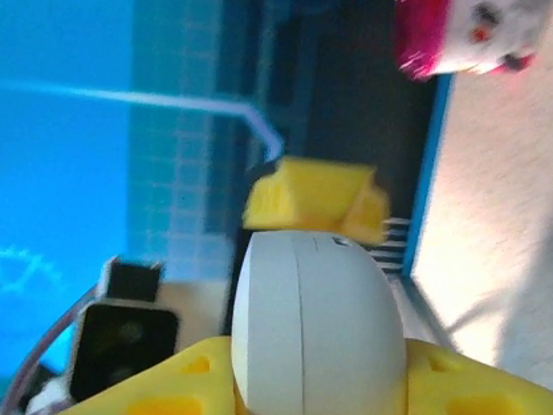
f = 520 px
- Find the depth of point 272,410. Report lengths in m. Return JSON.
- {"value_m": 0.072}
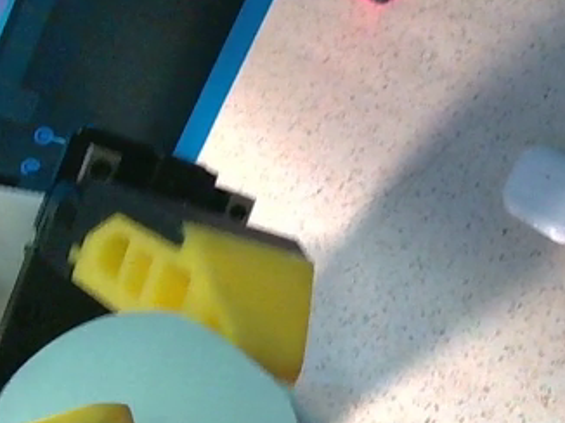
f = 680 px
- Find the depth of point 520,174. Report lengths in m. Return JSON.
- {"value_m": 0.371}
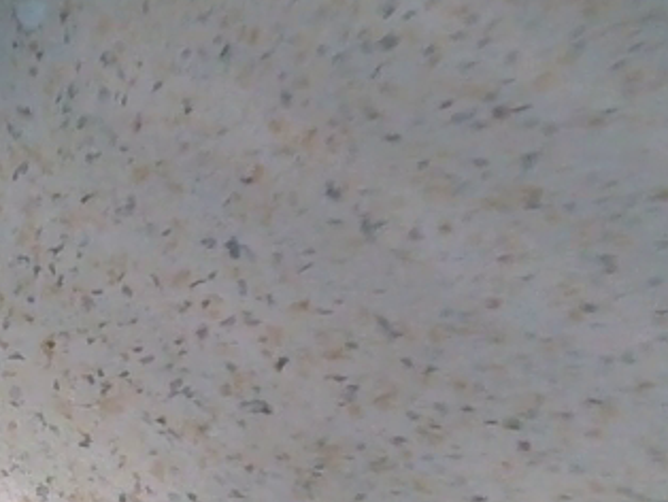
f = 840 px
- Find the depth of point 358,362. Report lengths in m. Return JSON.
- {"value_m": 0.197}
